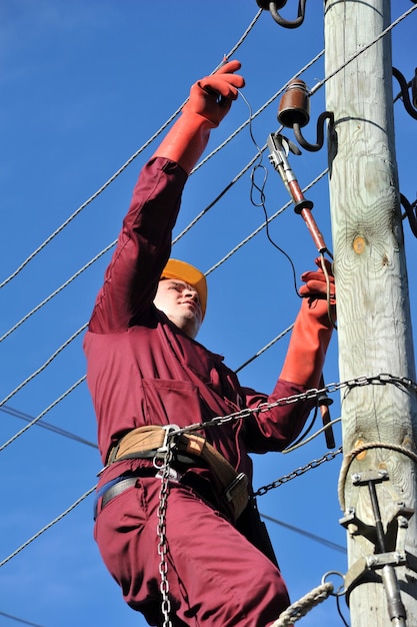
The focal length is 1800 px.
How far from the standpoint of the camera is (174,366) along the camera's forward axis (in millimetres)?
7074

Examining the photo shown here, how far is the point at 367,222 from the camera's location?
6164 mm

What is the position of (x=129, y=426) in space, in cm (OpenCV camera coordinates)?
(-29, 42, 671)

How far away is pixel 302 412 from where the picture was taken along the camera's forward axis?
25.8 ft

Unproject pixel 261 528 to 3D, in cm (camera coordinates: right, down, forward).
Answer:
(21, 84, 708)

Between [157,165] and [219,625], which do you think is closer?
[219,625]

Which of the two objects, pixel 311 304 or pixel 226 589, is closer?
pixel 226 589

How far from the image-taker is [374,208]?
6209 mm

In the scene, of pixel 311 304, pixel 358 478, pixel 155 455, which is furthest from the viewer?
pixel 311 304

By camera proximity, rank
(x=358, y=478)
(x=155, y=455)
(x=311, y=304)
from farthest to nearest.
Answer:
(x=311, y=304) > (x=155, y=455) > (x=358, y=478)

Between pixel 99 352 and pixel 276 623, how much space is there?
7.11 feet

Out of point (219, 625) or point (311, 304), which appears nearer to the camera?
point (219, 625)

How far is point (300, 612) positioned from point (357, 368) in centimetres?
90

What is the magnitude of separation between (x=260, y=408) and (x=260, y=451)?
5.13 feet

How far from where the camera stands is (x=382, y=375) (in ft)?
18.6

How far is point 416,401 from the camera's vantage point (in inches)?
224

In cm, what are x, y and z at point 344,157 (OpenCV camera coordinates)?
(49, -56, 644)

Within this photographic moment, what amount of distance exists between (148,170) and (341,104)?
0.99 meters

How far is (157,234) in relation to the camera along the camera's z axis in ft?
23.5

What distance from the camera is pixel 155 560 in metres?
6.16

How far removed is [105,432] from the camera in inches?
270

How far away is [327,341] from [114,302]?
118 centimetres

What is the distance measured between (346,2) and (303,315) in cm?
157
